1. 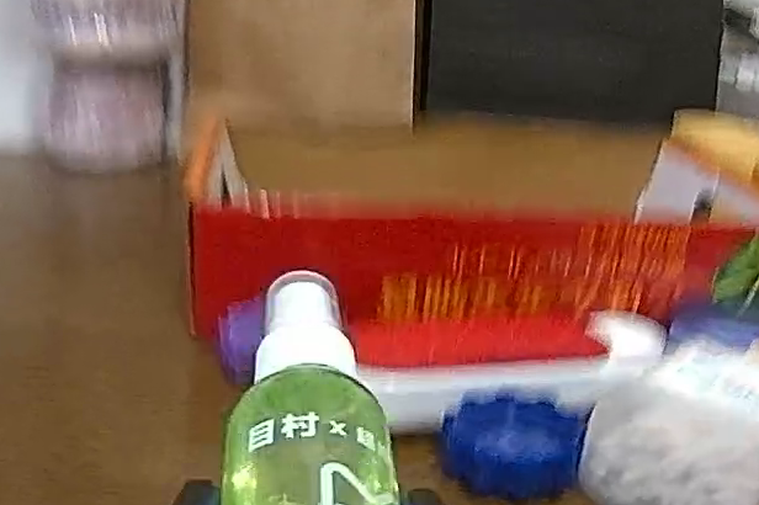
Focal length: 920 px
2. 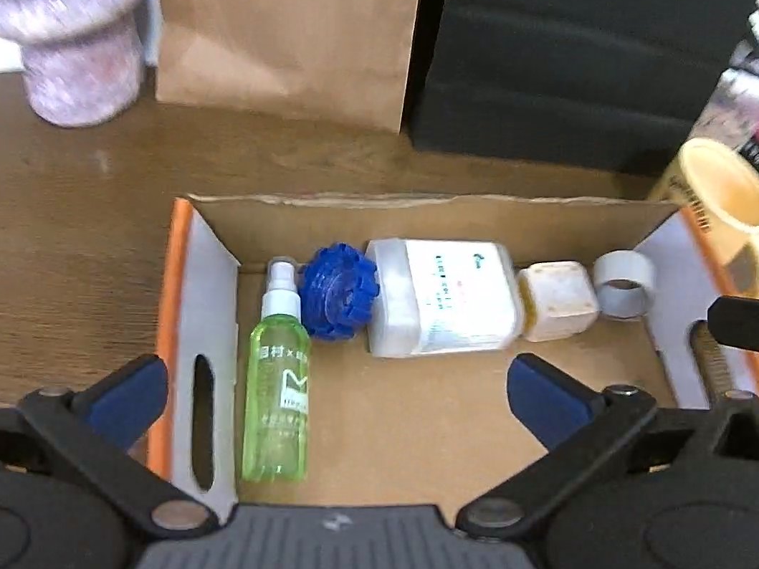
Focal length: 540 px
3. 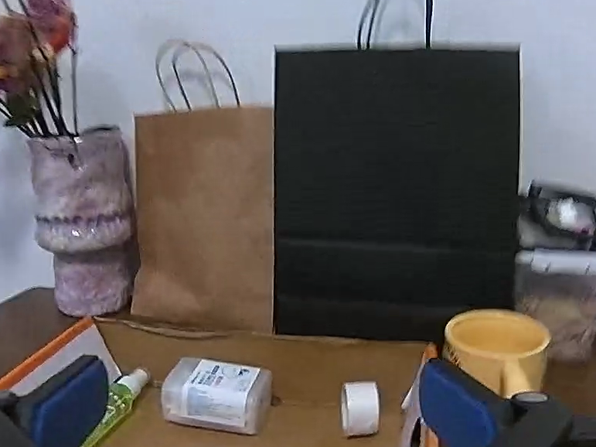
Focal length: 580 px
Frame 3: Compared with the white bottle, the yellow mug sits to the right in the photo.
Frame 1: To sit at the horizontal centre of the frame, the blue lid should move left.
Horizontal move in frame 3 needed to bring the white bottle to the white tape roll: right.
